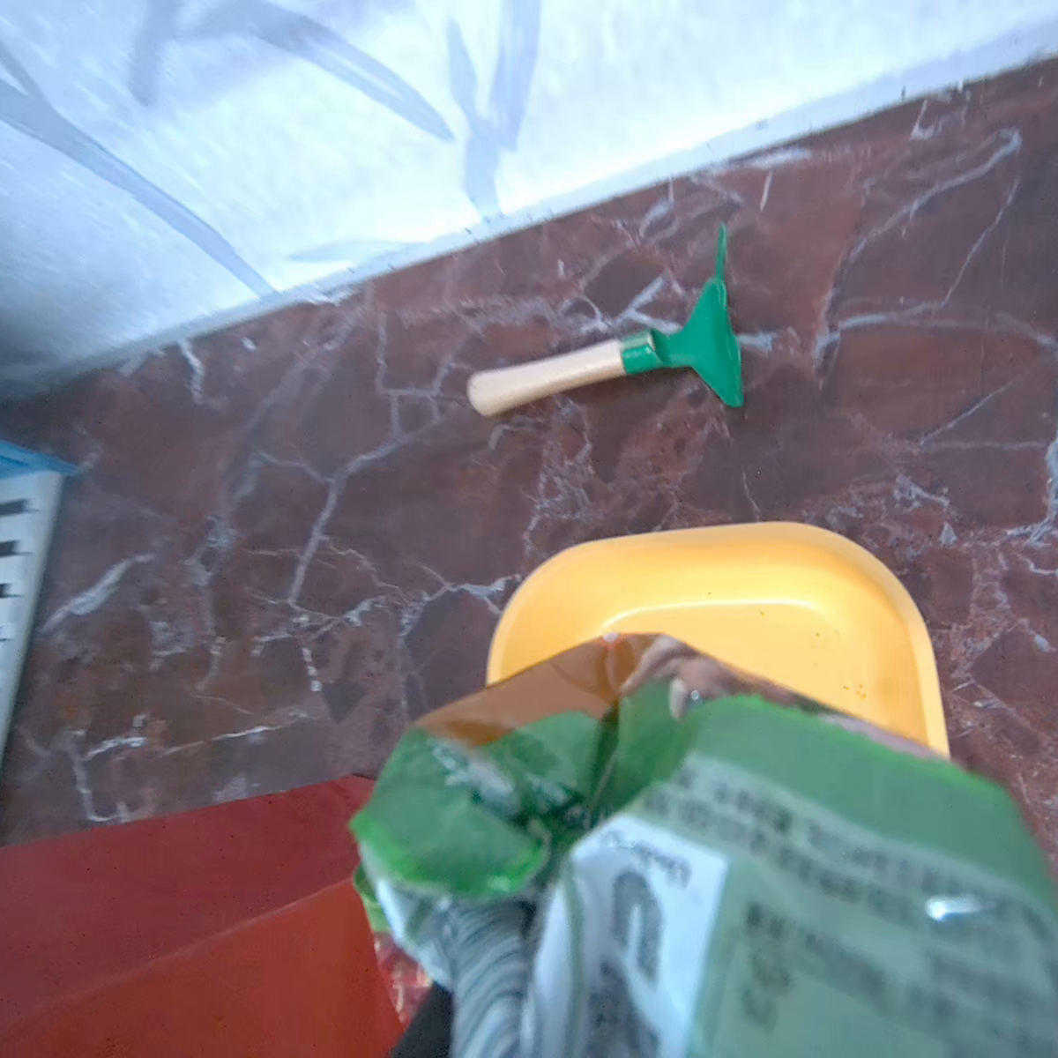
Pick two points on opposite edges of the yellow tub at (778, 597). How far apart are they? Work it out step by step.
Real span: about 15.1 cm
Edge pixels: (523, 584), (931, 648)
Span in the image = sqrt((931 - 523)^2 + (648 - 584)^2) = 413 px
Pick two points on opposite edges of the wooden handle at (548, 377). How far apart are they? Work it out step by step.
Real span: about 8.8 cm
Edge pixels: (468, 398), (621, 359)
Span in the image = sqrt((621 - 468)^2 + (398 - 359)^2) = 158 px
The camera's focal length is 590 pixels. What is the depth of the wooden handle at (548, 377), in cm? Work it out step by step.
Depth = focal length * real span / span in the image = 590 * 8.8 / 158 = 32.9 cm
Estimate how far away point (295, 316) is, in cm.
43.6
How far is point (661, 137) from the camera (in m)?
0.361
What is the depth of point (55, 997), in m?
0.131
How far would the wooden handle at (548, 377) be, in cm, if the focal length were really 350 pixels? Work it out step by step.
Depth = focal length * real span / span in the image = 350 * 8.8 / 158 = 19.5 cm
